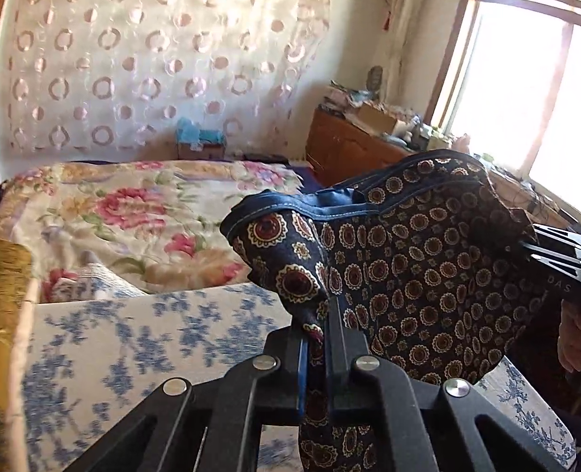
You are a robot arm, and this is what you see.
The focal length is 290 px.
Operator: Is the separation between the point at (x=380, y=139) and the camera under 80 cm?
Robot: No.
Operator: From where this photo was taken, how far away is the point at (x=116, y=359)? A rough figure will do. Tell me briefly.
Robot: Looking through the camera, the point at (x=116, y=359) is about 23 cm away.
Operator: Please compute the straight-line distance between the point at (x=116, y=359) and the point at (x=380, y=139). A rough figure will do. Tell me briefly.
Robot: A string stretched from the point at (x=116, y=359) to the point at (x=380, y=139) would measure 175 cm.
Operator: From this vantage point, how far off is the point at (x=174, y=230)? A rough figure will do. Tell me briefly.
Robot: The z-distance from the camera to the point at (x=174, y=230) is 84 cm.
